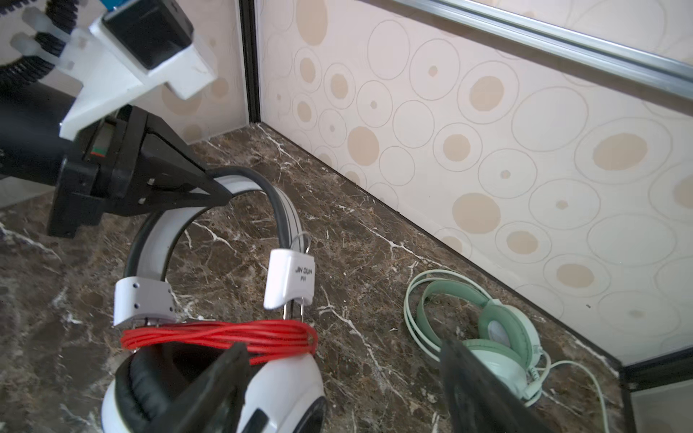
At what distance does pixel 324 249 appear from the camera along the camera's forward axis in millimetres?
542

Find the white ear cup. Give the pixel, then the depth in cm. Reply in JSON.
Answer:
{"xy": [285, 386], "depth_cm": 13.8}

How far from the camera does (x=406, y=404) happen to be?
377 mm

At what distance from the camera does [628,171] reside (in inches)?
15.49

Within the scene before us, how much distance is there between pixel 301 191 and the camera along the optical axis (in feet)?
2.13

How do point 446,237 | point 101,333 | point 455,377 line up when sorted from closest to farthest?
point 455,377 → point 101,333 → point 446,237

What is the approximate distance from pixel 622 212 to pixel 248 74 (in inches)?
37.93

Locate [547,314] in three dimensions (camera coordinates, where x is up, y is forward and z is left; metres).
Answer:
(-0.217, 0.560, -0.464)

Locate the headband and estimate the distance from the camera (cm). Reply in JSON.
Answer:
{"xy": [161, 232], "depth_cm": 22.0}

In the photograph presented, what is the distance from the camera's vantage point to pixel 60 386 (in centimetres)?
31.5

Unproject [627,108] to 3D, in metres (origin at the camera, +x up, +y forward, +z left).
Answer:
(0.147, 0.364, -0.422)

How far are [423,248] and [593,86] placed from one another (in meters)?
0.40

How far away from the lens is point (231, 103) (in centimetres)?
79.8

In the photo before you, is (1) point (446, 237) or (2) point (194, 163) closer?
(2) point (194, 163)

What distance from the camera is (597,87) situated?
372mm

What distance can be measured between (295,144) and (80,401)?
0.68 metres

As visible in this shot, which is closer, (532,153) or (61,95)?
(61,95)

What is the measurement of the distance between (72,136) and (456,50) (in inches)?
21.38

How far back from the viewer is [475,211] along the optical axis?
0.58m
